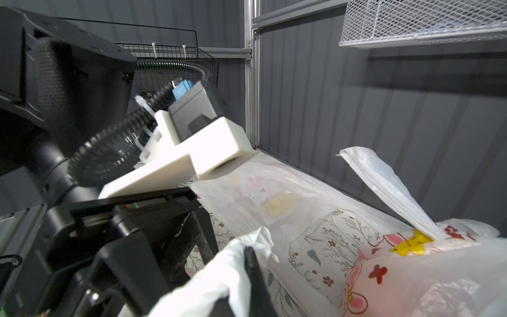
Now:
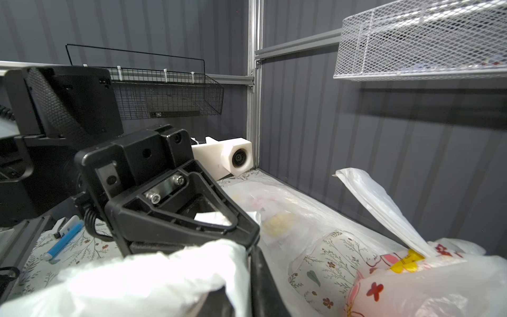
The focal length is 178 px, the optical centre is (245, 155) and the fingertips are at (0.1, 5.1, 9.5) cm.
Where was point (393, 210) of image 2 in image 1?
[400, 191]
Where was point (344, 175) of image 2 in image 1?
[349, 154]
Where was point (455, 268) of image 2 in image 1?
[466, 252]
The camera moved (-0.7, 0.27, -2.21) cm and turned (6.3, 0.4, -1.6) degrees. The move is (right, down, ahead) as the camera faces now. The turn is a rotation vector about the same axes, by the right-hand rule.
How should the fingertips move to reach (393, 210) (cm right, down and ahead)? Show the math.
Same point in image 1: (400, 191)
Lens distortion: small
Corrected for the turn = (400, 191) rotated by (-6.3, -0.4, 1.6) degrees = (401, 216)
Parallax in x = 401 − 393 = 8 px, too small to triangulate
Estimated depth ≈ 24.2 cm
Right of the camera ≈ 20.1 cm
Down from the camera ≈ 7.0 cm
From the fingertips = (right, down, depth) − fingertips = (20.1, 7.0, 24.2) − (0.1, 5.1, 9.5) = (20.0, 1.9, 14.7) cm
Between the fingers? no
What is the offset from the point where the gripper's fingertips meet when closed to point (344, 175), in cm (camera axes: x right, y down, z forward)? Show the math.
Same point in image 1: (349, 154)
Lens distortion: small
Corrected for the turn = (349, 154) rotated by (-6.3, -0.4, 1.6) degrees = (348, 177)
Parallax in x = 348 − 344 = 4 px, too small to triangulate
Estimated depth ≈ 28.0 cm
Right of the camera ≈ 15.6 cm
Down from the camera ≈ 2.9 cm
From the fingertips = (right, down, depth) − fingertips = (15.6, 2.9, 28.0) − (0.1, 5.1, 9.5) = (15.5, -2.2, 18.5) cm
Between the fingers? no
